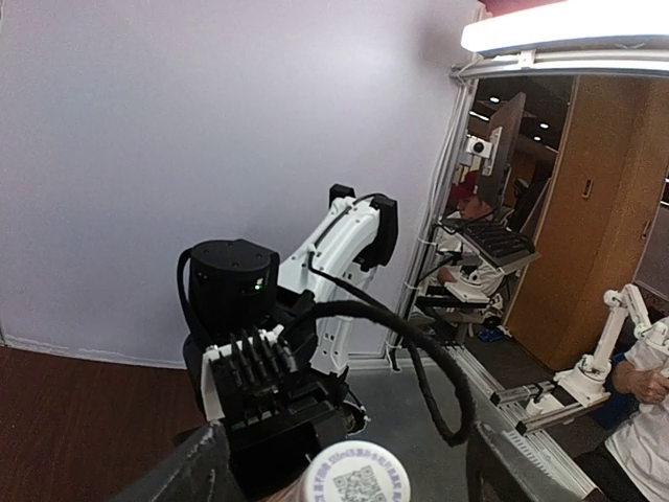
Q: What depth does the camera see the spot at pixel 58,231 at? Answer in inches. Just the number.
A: 21.7
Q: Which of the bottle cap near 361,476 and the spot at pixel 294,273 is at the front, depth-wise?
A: bottle cap near 361,476
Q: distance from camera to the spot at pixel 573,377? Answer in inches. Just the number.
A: 33.0
